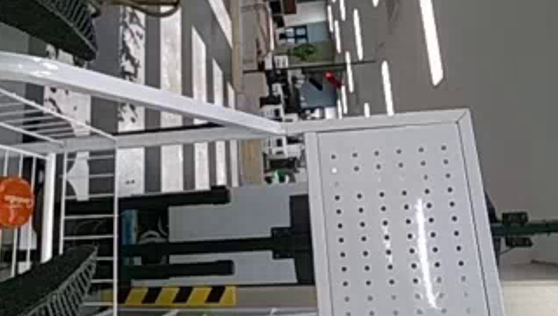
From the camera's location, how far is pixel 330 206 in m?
0.443

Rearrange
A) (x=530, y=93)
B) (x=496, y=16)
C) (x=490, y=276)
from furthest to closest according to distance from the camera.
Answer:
(x=496, y=16) > (x=530, y=93) > (x=490, y=276)

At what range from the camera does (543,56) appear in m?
2.491

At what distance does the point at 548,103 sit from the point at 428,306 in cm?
257.7

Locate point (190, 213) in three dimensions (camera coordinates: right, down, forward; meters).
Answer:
(-0.527, 0.332, 2.219)

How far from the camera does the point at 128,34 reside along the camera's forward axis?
9.055 feet

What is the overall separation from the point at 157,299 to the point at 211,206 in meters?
0.590

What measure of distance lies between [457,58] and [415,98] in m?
1.260

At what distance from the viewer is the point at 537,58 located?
2.542 m

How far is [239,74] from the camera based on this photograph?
6794 mm

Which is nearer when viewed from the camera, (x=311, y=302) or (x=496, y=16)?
(x=311, y=302)

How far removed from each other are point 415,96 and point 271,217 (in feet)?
11.311

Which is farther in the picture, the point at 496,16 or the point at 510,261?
the point at 496,16

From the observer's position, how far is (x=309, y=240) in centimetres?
133.9

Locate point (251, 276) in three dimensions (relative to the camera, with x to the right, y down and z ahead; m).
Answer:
(-0.155, 0.662, 2.114)

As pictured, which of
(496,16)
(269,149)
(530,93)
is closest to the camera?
(530,93)

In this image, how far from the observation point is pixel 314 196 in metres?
0.446

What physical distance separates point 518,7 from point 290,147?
23.009ft

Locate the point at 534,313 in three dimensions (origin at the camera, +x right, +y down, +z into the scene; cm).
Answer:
(122.0, 74.5, 192.3)

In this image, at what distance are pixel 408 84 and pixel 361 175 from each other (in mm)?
5162

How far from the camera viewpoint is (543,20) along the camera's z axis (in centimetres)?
247.9

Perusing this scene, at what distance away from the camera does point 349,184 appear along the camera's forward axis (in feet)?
1.463

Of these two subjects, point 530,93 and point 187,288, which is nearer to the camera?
point 187,288
